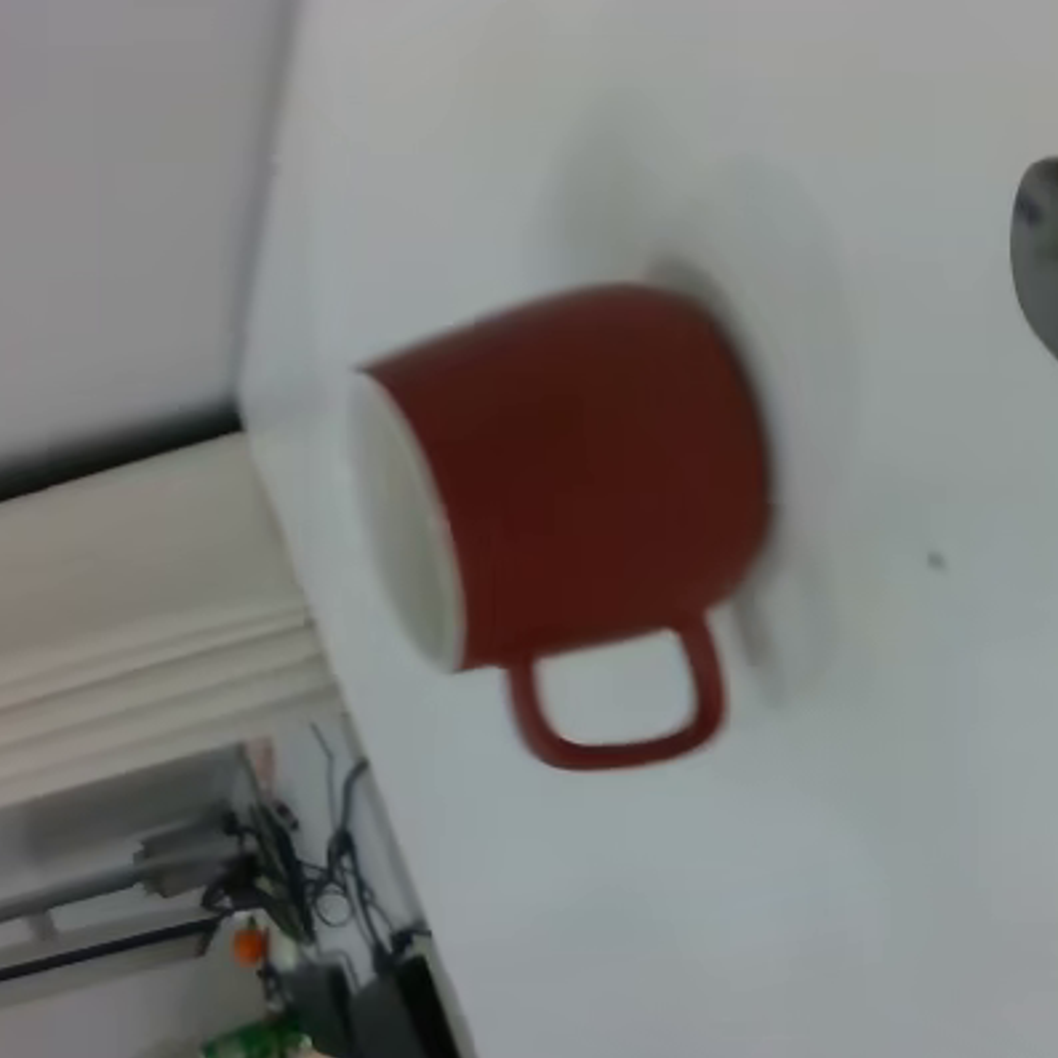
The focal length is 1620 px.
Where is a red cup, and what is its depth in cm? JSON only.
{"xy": [560, 457], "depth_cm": 37.8}
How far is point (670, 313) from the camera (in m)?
0.408
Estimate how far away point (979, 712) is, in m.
0.358
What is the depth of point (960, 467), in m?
0.337
